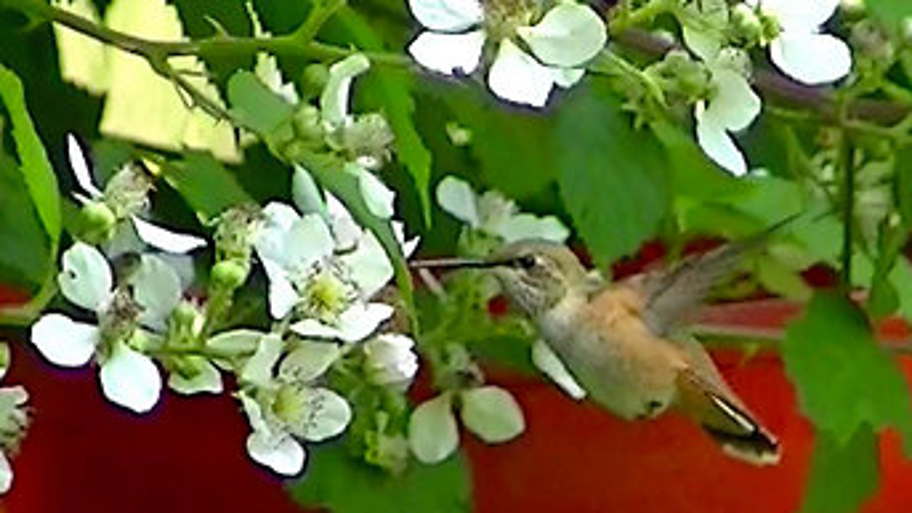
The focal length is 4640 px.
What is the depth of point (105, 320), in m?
0.827
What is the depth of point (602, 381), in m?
0.932
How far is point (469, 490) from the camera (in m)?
0.951
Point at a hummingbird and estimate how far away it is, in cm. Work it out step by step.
Location: (634, 336)
Edge pixels: (418, 261), (777, 442)
Size in the image = sqrt((777 - 418)^2 + (442 - 261)^2) = 402 px
True size: about 8.1 cm
Depth = focal length * true size / size in the image = 4640 * 8.1 / 402 = 93.5 cm
